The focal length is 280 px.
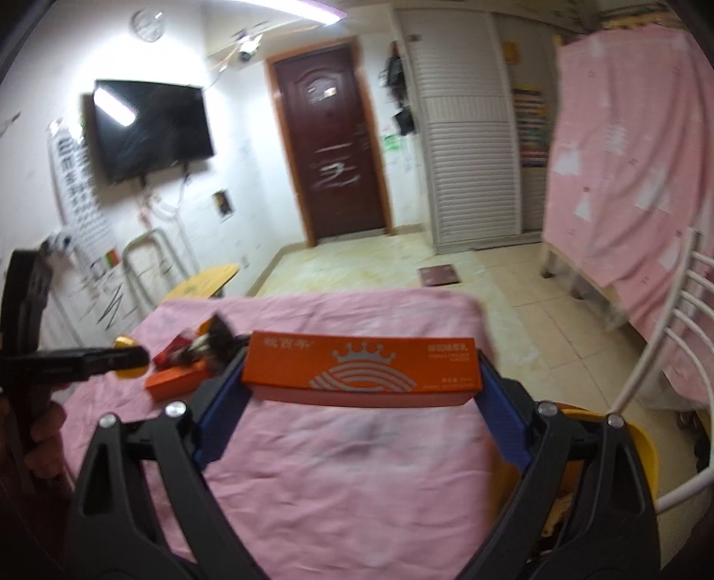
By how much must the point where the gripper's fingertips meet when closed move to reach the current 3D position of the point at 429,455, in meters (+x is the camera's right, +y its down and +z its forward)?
(0.047, 0.086, 0.032)

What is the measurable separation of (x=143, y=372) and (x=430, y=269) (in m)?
1.912

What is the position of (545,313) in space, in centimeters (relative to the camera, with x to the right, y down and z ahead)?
(100.9, 17.7, 126.0)

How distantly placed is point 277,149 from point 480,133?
1809mm

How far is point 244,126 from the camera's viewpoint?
2102mm

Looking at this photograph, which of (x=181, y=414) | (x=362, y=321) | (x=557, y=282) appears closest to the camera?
(x=181, y=414)

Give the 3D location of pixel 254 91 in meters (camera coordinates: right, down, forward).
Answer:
(-1.030, -1.824, 2.022)

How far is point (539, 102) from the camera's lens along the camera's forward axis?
1.492 m

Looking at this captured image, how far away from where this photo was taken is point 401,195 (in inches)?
99.18

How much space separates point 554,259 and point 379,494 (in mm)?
1808

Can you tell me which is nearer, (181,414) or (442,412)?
(181,414)

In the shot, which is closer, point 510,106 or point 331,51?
point 510,106

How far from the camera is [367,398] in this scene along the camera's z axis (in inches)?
3.70

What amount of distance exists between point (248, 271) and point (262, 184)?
94.0cm

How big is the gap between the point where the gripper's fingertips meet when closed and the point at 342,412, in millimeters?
109

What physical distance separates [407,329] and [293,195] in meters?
2.549

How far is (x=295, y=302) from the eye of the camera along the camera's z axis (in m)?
0.367

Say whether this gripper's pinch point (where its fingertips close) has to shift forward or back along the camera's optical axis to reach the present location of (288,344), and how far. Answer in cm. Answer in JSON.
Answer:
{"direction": "back", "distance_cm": 2.9}

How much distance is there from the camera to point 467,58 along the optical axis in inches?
54.09

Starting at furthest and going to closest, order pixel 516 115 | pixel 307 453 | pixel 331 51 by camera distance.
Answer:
pixel 331 51 > pixel 516 115 > pixel 307 453

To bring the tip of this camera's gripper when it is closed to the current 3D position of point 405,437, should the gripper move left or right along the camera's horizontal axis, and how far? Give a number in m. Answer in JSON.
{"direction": "right", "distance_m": 0.032}

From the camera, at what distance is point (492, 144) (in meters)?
1.679

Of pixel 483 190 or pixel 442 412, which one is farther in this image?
pixel 483 190

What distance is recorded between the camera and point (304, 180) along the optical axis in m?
2.517

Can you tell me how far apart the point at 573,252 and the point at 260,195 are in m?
2.525

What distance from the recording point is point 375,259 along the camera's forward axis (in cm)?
225.6

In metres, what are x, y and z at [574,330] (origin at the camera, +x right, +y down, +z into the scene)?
(1.102, 0.252, 1.090)
